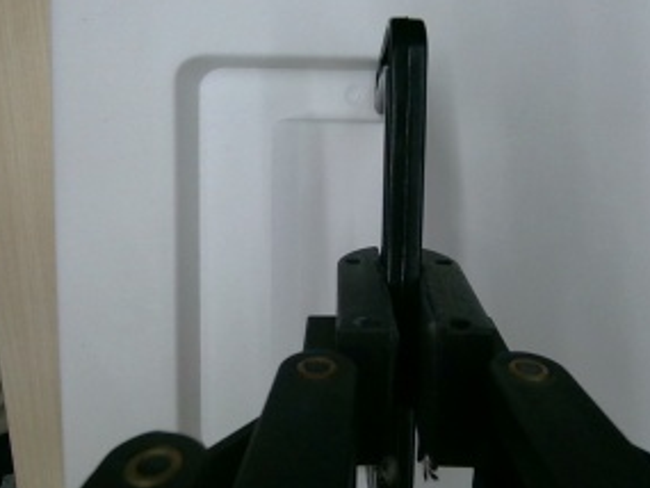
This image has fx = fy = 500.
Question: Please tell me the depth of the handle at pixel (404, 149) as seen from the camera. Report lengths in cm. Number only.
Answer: 9

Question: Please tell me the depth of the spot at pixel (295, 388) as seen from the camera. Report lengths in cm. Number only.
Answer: 7

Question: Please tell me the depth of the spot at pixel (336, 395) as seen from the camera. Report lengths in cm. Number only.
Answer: 7

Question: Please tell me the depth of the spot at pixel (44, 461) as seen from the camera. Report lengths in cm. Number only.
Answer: 32

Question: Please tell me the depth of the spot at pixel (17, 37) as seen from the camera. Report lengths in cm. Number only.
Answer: 32

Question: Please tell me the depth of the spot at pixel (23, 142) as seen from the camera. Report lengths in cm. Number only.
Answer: 32

